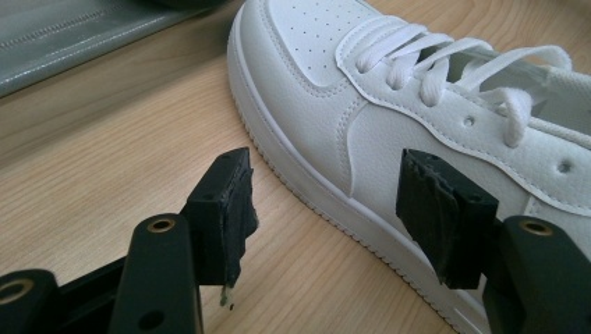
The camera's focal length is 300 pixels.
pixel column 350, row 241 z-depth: 17.0 centimetres.
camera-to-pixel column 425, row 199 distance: 8.6 centimetres.
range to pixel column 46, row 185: 14.5 centimetres.
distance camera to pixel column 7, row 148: 14.8 centimetres.
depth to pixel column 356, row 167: 14.0 centimetres.
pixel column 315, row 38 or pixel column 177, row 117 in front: Pixel column 315, row 38.
